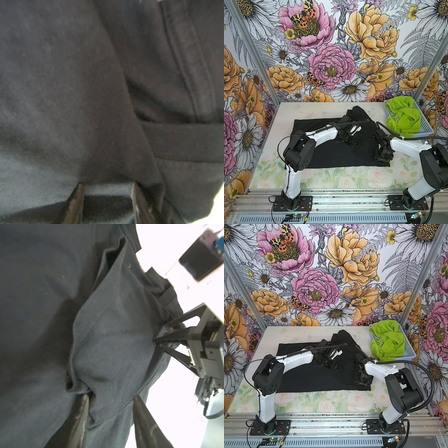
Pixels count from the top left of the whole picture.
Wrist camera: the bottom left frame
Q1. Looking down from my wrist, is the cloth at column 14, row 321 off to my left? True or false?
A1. true

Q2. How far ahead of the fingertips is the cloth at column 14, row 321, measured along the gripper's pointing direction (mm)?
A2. 45 millimetres more.

